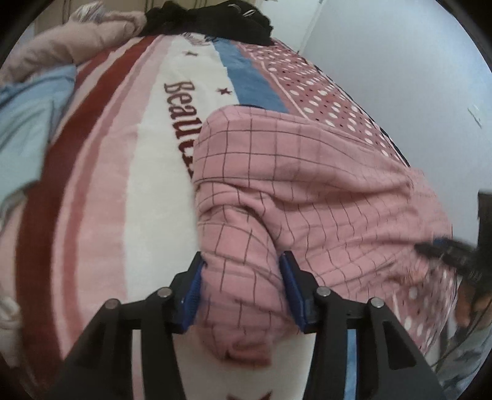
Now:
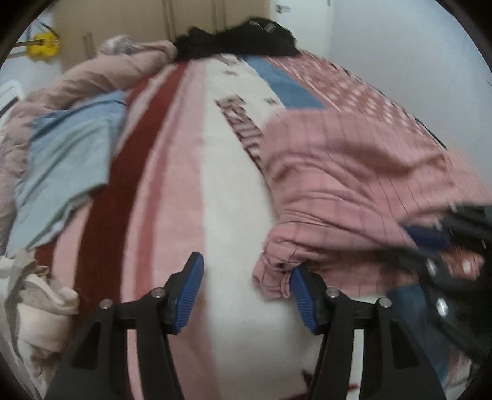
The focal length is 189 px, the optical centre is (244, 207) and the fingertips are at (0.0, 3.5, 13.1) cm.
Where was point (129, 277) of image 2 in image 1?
[57, 295]
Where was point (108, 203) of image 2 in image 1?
[39, 204]
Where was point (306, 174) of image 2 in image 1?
[235, 190]
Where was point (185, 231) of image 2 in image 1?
[104, 246]
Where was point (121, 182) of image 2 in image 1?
[51, 179]
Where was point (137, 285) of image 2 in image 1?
[65, 304]
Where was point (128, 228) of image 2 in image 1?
[54, 237]
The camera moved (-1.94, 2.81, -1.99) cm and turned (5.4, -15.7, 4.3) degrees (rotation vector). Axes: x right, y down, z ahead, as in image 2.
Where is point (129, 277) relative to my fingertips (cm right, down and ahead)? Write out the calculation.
Match in image 1: (57, 295)
Lens distortion: too large to triangulate
Depth by eye ~ 12.6 cm
Right of the camera ~ -9.4 cm
Down from the camera ~ 5.8 cm
From the fingertips = (right, down, depth) - fingertips = (-9.4, 5.8, 12.6) - (0.0, 3.5, 13.1) = (-9.4, 2.3, -0.5) cm
Would the fingertips close on that exact spot? no
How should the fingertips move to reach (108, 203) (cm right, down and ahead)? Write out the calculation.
Match in image 1: (39, 204)
Lens distortion: too large to triangulate
Depth by eye ~ 17.4 cm
Right of the camera ~ -15.5 cm
Down from the camera ~ -0.4 cm
From the fingertips = (right, down, depth) - fingertips = (-15.5, -0.4, 17.4) - (0.0, 3.5, 13.1) = (-15.5, -3.9, 4.3) cm
Would the fingertips close on that exact spot? no
